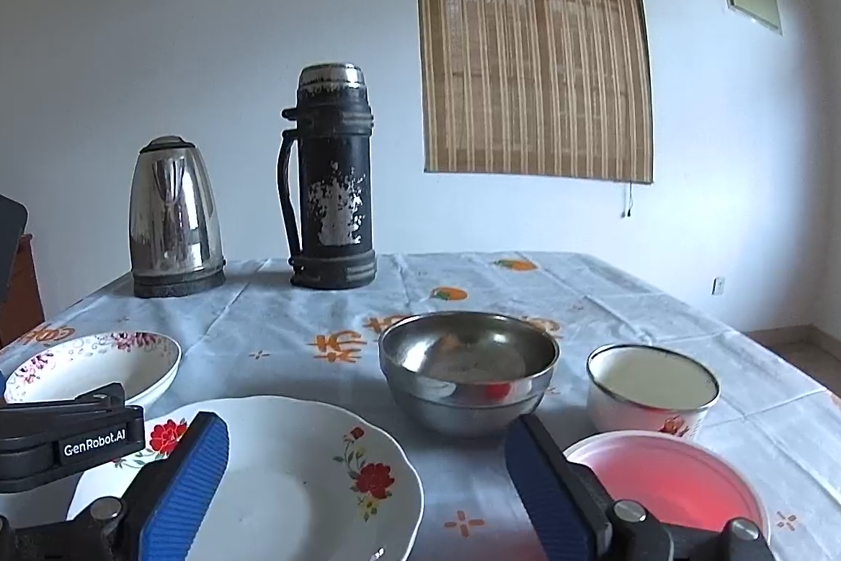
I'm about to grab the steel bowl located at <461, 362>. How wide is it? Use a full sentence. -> A gripper closing on the steel bowl located at <461, 362> needs an opening of about 10.8 cm.
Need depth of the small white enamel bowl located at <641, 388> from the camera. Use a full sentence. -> The depth of the small white enamel bowl located at <641, 388> is 30.4 cm.
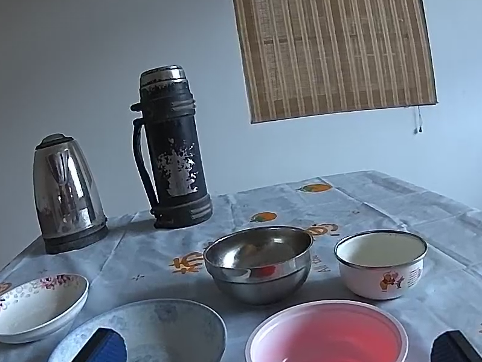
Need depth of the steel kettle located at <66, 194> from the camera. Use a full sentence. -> The depth of the steel kettle located at <66, 194> is 70.9 cm.
